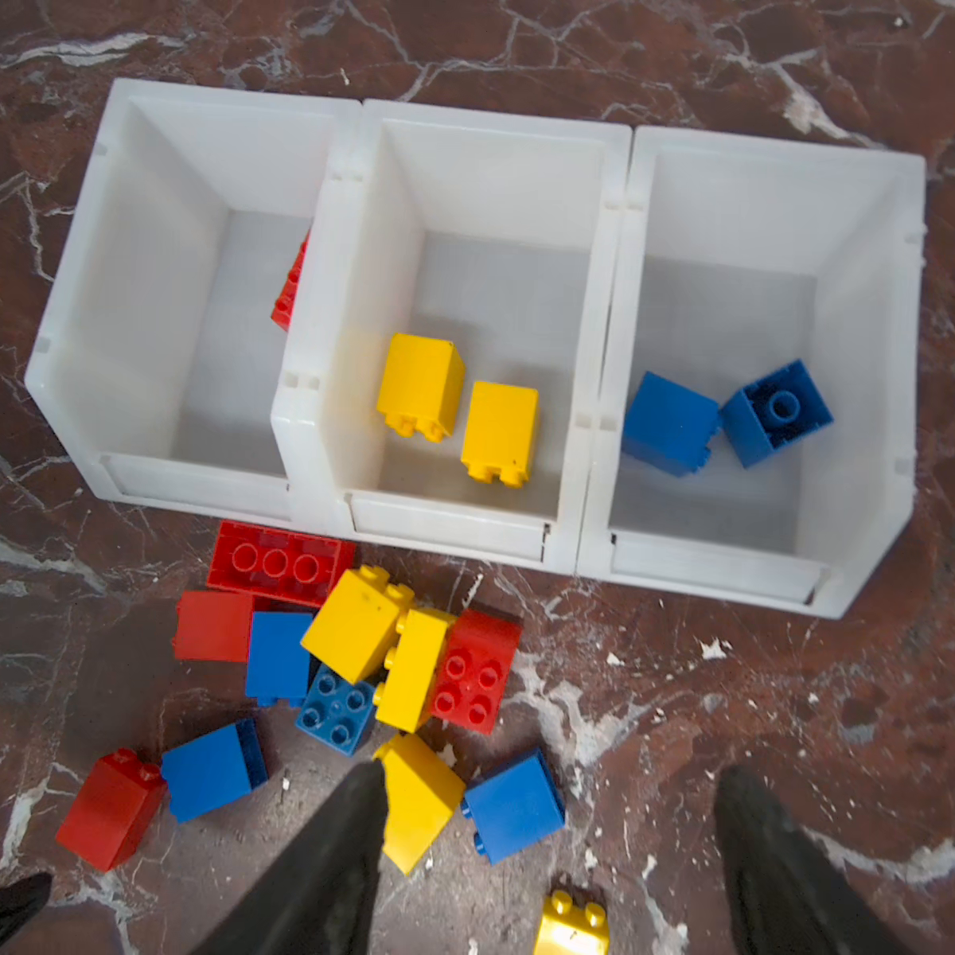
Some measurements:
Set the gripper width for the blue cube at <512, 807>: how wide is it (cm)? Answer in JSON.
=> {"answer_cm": 4}
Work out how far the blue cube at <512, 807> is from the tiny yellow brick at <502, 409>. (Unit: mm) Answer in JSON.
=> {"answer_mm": 174}
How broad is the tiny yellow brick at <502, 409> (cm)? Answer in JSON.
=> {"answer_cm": 3}
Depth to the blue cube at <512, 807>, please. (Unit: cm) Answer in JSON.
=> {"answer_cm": 25}
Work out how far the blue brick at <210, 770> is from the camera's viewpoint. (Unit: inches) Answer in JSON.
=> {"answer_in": 10}
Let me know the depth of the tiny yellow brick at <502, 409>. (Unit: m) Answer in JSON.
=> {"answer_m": 0.26}
